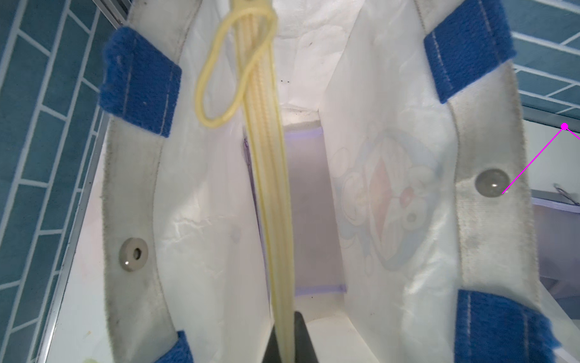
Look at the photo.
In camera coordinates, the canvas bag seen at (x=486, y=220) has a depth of 4.4 inches.
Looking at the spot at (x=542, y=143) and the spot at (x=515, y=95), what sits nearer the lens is the spot at (x=515, y=95).
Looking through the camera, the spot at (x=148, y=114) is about 4.1 inches away.
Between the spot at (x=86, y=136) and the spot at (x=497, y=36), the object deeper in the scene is the spot at (x=86, y=136).
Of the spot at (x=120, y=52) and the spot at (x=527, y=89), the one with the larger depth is the spot at (x=527, y=89).
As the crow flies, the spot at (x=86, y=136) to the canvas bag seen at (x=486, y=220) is 19.8 inches.
